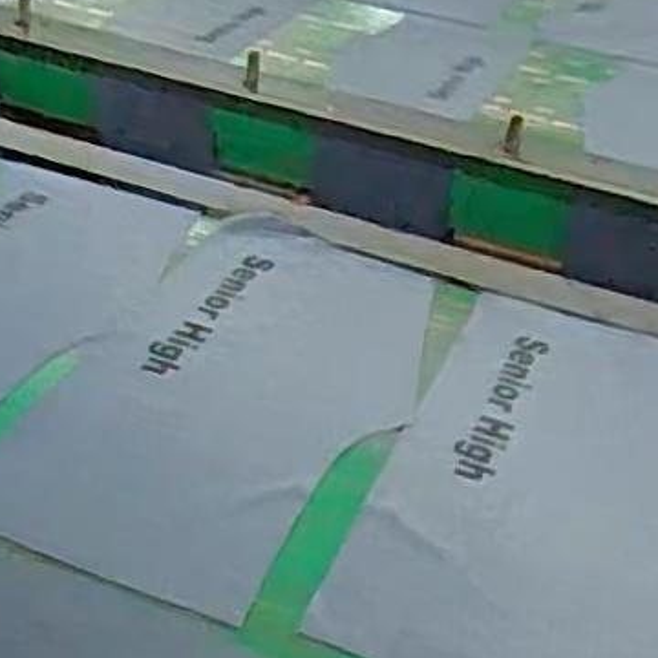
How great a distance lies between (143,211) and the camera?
4.563 ft

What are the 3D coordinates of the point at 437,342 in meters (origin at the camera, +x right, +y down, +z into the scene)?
(0.121, 0.019, 1.221)

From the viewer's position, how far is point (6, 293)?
3.937ft

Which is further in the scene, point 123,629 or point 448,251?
point 448,251

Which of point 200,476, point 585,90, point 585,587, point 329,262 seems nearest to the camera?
point 585,587

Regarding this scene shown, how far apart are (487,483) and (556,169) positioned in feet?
3.221

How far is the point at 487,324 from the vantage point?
1.261 meters

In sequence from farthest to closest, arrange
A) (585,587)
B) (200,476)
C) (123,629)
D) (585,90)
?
1. (585,90)
2. (200,476)
3. (585,587)
4. (123,629)

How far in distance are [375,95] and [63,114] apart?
23.72 inches

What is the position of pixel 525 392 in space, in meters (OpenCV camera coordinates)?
(0.207, 0.070, 1.153)

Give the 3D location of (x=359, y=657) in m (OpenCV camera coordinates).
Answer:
(0.024, 0.251, 0.788)

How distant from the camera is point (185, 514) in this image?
3.114 ft

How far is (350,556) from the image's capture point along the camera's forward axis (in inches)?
35.17

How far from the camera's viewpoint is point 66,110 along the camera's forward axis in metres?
2.087

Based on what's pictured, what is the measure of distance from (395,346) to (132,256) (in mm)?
343

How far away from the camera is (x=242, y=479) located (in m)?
1.000

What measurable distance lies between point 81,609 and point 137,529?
131mm

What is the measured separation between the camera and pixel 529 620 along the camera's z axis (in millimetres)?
862

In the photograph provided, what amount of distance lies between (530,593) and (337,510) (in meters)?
0.182

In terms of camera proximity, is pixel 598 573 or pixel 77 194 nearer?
pixel 598 573

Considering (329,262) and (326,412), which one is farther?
(329,262)

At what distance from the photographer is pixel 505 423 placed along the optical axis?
1.106 metres

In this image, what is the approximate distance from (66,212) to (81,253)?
103 millimetres
